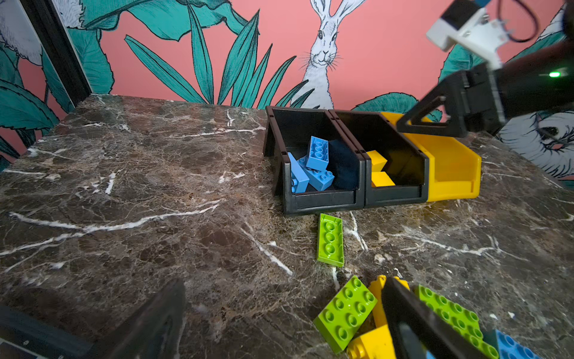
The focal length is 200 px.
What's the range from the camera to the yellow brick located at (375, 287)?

approximately 22.2 centimeters

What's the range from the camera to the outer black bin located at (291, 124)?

approximately 37.5 centimeters

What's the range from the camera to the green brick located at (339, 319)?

approximately 19.4 centimeters

